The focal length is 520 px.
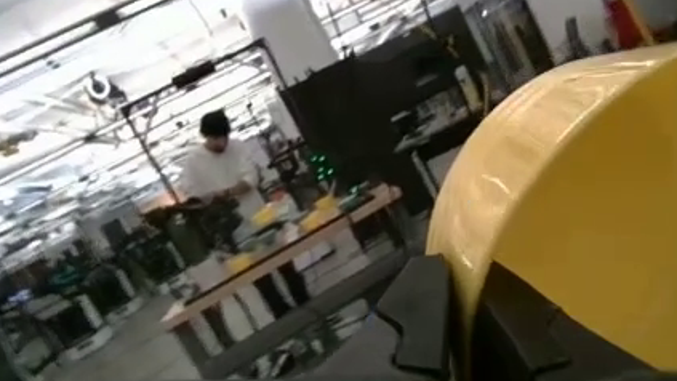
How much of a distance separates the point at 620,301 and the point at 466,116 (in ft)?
8.147

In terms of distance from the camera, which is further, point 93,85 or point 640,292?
point 93,85

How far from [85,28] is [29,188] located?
6.351 feet

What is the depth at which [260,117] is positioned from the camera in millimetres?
3243

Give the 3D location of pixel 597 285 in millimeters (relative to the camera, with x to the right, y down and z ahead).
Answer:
(73, 27, 139)

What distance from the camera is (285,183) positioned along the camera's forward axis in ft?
9.771

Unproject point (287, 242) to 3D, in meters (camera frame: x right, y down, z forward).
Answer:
(-0.238, 0.248, 2.545)

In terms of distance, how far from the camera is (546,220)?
13.1cm

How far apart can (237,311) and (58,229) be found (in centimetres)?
223.2

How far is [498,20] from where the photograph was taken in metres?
4.710

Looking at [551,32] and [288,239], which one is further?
[551,32]

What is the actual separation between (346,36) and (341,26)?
0.074 metres

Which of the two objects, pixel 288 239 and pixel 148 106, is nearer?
pixel 288 239

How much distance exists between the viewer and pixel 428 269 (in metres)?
0.091

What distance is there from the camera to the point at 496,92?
2475mm

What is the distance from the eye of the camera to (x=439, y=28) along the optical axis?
96.93 inches

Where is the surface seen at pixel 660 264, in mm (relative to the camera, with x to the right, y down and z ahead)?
(92, 22, 140)

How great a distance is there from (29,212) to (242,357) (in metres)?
2.944

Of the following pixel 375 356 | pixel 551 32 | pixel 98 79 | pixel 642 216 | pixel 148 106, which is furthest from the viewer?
pixel 551 32

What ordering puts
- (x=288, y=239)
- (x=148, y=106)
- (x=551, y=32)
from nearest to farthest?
(x=288, y=239)
(x=148, y=106)
(x=551, y=32)

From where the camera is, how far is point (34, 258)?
4509mm

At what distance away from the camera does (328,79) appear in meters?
2.683

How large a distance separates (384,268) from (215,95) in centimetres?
156.8
